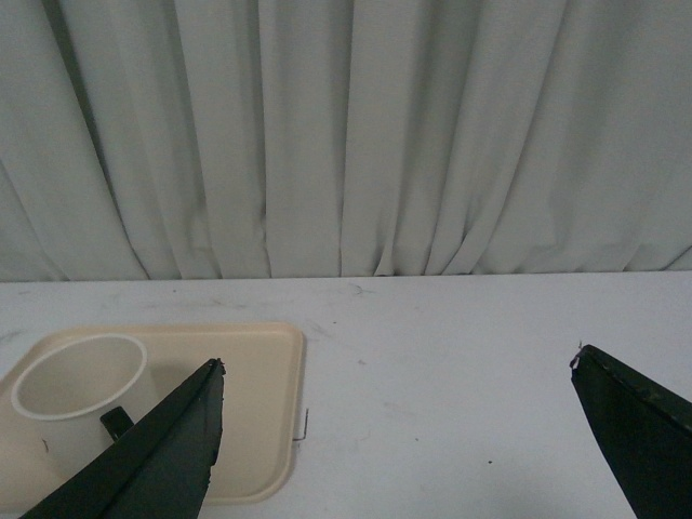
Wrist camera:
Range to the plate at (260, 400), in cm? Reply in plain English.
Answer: Estimated at 42 centimeters.
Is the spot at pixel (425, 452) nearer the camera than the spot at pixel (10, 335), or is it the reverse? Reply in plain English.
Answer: That would be the spot at pixel (425, 452).
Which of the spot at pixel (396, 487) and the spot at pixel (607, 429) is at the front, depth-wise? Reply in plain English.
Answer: The spot at pixel (607, 429) is the nearer one.
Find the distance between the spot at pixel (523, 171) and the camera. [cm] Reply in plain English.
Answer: Around 51 centimeters.
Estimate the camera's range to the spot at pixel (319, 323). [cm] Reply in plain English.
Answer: It's about 53 centimeters away.
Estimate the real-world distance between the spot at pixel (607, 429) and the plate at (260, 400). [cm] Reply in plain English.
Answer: That's roughly 37 centimeters.
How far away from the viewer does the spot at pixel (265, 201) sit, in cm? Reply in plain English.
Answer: About 53 centimeters from the camera.
